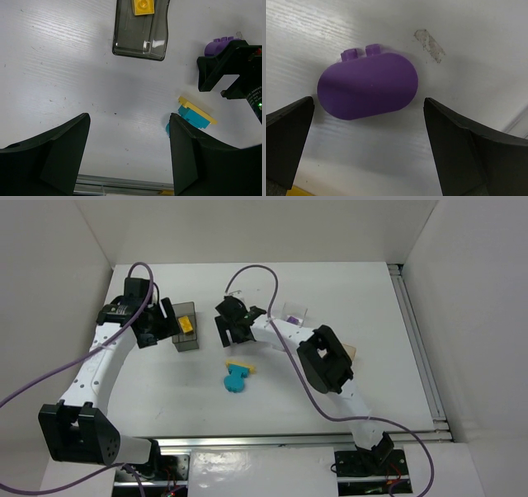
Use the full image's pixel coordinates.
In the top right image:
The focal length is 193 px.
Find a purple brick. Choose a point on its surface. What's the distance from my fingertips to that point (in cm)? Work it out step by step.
Where the fingertips would meet: at (367, 101), depth ≈ 14.9 cm
Purple brick: at (368, 85), depth ≈ 11.7 cm
Ahead = object depth − fingertip depth = 11.7 − 14.9 = -3.2 cm
Right of the fingertips ≈ 0.2 cm
Down from the fingertips ≈ -1.4 cm
Distance = √(ahead² + right² + down²) = √((-3.2)² + 0.2² + (-1.4)²) = 3.5 cm
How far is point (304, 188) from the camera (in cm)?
17.0
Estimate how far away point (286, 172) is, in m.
0.11
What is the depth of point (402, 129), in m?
0.16
